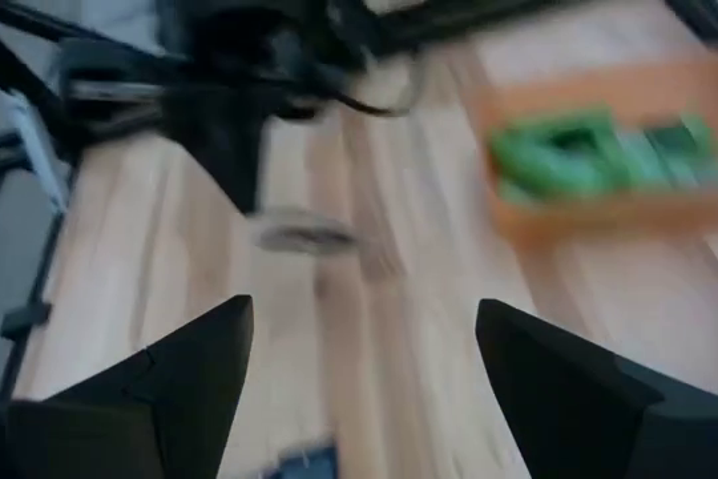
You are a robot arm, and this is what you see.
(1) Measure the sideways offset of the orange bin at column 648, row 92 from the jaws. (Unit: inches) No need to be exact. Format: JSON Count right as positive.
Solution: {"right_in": 10}
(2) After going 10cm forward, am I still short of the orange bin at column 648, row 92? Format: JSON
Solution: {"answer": true}
